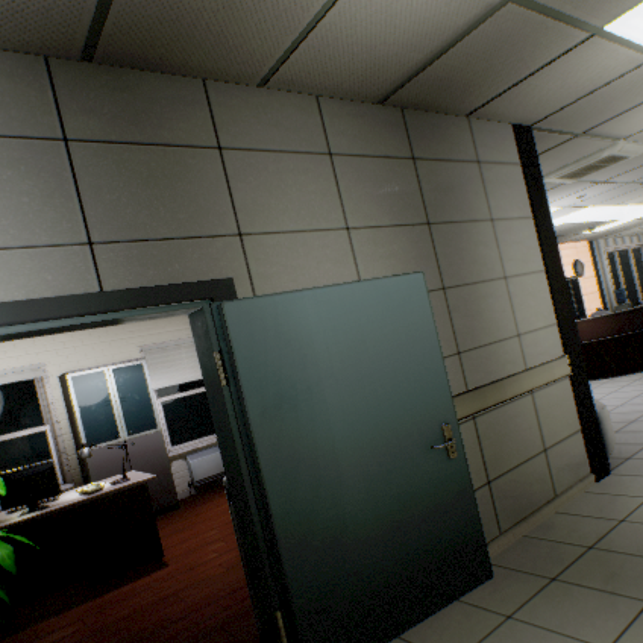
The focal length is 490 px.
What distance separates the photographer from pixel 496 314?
13.4 ft

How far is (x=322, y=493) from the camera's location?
8.35ft

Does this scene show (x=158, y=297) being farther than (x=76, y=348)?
No

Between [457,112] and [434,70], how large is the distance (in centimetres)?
83

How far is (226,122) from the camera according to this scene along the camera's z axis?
2808 millimetres

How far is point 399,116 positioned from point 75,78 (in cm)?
229

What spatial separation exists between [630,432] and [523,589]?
147 inches

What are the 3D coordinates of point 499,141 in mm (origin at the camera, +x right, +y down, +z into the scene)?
(1499, -1513, 4594)

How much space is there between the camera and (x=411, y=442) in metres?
2.95

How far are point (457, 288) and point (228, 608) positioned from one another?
2.94 metres

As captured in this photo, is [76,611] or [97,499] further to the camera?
[97,499]

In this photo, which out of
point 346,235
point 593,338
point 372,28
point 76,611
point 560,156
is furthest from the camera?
point 593,338

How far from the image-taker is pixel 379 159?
356 cm

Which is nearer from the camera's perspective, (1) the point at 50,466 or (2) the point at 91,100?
(2) the point at 91,100

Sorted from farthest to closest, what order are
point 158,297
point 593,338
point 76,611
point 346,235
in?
point 593,338 → point 76,611 → point 346,235 → point 158,297

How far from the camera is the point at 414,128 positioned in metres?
3.88

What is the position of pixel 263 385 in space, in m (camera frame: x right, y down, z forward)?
(-0.31, 0.34, 2.47)

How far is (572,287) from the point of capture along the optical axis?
14.8 m

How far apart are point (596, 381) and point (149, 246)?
9692 millimetres

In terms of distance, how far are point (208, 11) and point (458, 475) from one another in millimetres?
2861

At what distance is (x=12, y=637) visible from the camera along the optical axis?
3450 mm

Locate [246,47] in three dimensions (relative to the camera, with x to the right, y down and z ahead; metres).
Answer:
(-0.40, -1.37, 2.60)

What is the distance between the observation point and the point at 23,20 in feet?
6.55
